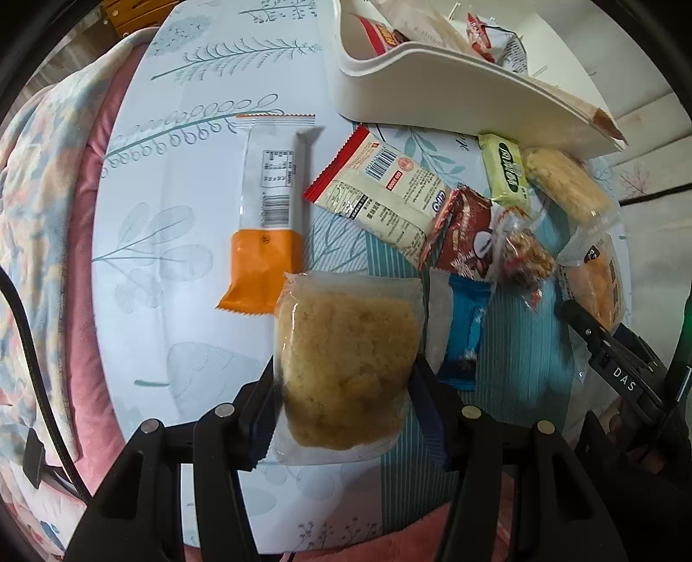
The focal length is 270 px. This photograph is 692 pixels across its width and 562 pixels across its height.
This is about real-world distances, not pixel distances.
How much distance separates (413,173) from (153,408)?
0.241 meters

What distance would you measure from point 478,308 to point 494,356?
0.192 feet

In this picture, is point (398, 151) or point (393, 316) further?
point (398, 151)

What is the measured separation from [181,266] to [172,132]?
0.358 feet

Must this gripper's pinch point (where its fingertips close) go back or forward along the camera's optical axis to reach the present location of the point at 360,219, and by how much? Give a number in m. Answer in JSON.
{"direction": "forward", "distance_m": 0.022}

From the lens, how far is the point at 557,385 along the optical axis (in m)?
0.197

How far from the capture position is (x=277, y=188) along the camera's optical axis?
0.138 meters

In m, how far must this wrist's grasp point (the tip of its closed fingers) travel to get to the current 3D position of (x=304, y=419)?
0.041

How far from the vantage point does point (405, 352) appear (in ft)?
0.328

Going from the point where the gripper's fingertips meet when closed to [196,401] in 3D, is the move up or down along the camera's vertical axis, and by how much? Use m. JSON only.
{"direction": "down", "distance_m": 0.037}

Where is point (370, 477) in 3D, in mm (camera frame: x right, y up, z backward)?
(19, -137, -164)

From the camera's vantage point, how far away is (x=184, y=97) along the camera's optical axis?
5.64 inches

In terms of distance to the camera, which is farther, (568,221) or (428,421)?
(568,221)

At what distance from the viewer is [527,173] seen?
0.588 feet

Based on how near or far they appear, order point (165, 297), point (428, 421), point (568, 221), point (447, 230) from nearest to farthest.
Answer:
point (428, 421) → point (165, 297) → point (447, 230) → point (568, 221)

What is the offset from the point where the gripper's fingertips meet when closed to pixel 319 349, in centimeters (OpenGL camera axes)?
(-0.9, 1.5, 3.6)

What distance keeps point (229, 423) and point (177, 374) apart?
0.107 m

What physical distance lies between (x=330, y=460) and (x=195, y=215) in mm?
160

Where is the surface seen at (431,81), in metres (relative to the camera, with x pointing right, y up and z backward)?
(0.050, 0.121, -0.110)

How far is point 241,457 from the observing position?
0.203 ft

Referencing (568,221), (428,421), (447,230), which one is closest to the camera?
(428,421)

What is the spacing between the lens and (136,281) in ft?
0.460

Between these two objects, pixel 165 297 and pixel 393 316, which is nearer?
pixel 393 316

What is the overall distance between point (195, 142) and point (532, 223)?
282 millimetres

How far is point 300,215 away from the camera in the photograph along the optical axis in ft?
0.499

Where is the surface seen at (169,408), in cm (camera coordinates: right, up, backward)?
(-12.0, -7.9, -14.2)

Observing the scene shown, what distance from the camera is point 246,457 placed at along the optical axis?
2.46 inches
